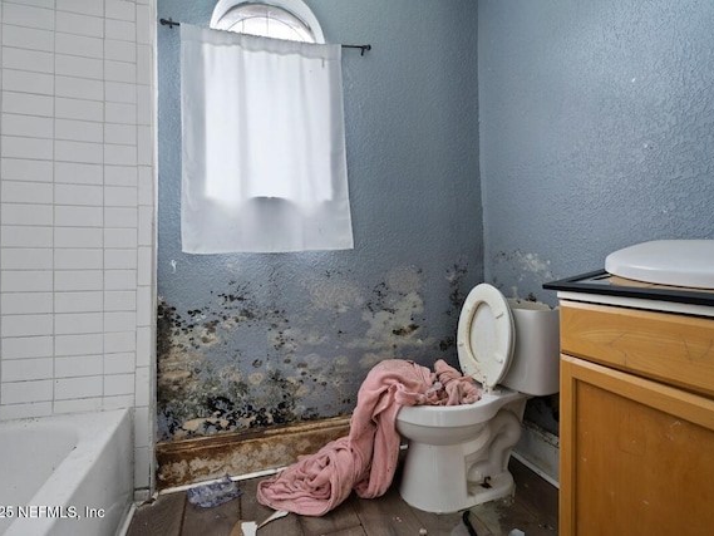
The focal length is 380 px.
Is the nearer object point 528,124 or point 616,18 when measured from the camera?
point 616,18

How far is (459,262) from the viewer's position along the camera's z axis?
1.91 m

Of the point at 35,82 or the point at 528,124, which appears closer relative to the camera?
the point at 35,82

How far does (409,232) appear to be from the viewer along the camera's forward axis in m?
1.84

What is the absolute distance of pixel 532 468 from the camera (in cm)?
159

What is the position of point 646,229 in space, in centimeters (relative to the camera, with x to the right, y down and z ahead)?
(91, -12, 118)

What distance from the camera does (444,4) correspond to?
6.24 feet

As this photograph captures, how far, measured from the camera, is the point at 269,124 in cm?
160

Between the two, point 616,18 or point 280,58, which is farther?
point 280,58

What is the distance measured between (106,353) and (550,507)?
1.70 metres

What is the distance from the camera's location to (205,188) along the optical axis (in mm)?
1534

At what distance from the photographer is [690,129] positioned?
3.48ft

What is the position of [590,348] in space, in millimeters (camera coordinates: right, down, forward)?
(519, 179, 834)

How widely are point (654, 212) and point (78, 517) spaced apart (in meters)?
1.78

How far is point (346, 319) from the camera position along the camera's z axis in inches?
69.0

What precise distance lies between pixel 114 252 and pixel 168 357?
1.48ft

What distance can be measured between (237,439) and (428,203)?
1358 mm

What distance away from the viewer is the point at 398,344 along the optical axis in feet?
5.98

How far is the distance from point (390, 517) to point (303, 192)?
1279 millimetres

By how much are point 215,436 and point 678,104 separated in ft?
6.50

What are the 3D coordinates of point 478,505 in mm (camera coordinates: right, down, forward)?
(445, 866, 1382)
